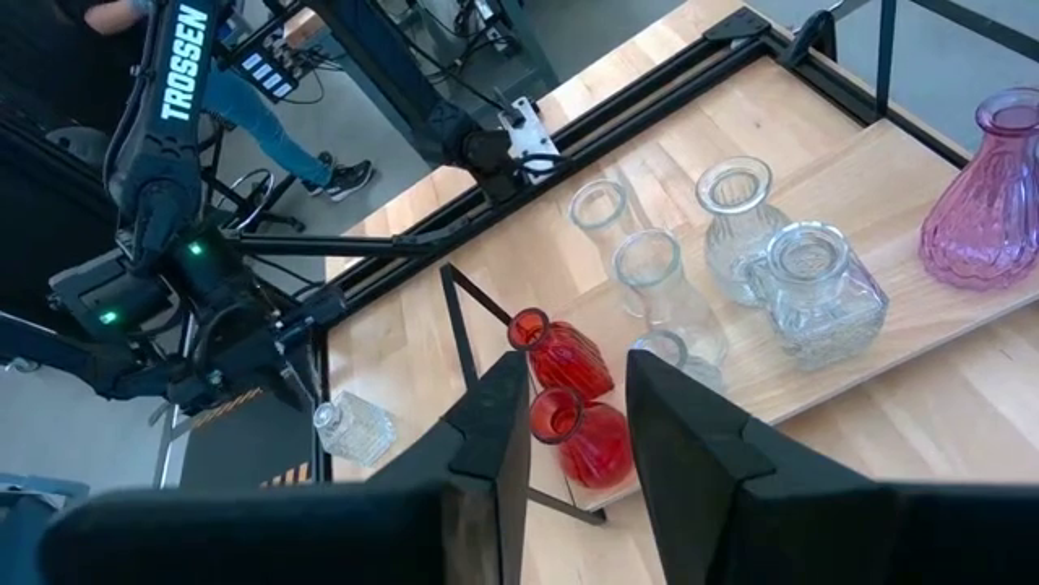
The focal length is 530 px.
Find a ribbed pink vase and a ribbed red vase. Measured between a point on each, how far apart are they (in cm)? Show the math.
Ribbed pink vase: at (979, 233), depth ~ 34.4 cm
Ribbed red vase: at (569, 364), depth ~ 43.2 cm
Gap in the image plane ~ 28.0 cm
Depth gap = 43.2 - 34.4 = 8.8 cm
Distance = sqrt(gap in the image plane**2 + depth gap**2) = sqrt(28.0**2 + 8.8**2) = 29.4 cm
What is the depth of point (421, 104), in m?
0.581
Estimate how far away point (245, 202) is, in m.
2.774
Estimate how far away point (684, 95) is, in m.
0.664
